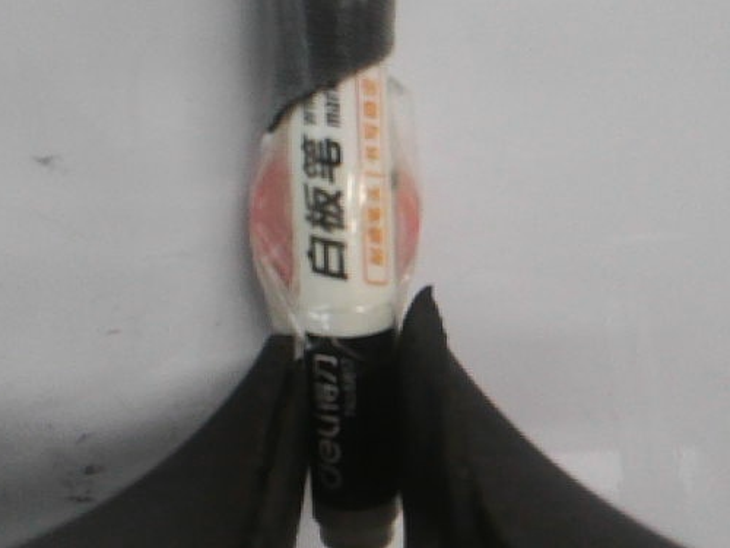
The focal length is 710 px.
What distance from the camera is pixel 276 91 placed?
10.9 cm

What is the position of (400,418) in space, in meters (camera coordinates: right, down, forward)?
(0.006, 0.023, 0.117)

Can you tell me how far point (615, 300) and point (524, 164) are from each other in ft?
0.115

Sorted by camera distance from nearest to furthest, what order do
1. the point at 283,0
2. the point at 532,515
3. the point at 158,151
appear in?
the point at 532,515, the point at 283,0, the point at 158,151

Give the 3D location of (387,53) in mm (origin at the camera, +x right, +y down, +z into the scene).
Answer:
(3, -33, 106)

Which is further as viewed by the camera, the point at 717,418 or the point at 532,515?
the point at 717,418

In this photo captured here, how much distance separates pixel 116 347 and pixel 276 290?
4.2 centimetres

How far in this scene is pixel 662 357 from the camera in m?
0.151

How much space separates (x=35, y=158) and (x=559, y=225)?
0.317ft

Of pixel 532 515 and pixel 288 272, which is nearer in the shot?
pixel 532 515

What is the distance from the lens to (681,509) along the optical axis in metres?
0.167

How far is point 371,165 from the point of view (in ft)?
0.355

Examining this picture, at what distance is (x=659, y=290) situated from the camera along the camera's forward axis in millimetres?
145

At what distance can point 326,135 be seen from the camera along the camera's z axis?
106 mm

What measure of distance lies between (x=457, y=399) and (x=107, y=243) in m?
0.073

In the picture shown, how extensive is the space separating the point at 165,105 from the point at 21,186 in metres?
0.030

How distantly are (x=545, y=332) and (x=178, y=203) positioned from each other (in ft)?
0.251

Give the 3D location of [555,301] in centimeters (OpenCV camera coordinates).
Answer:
(3.8, 0.5, 14.4)

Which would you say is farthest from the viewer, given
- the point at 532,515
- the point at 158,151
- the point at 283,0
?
the point at 158,151

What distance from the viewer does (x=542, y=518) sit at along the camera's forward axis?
72mm

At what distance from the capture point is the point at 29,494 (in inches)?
5.96

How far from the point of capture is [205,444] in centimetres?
8.9

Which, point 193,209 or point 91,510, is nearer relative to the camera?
point 91,510
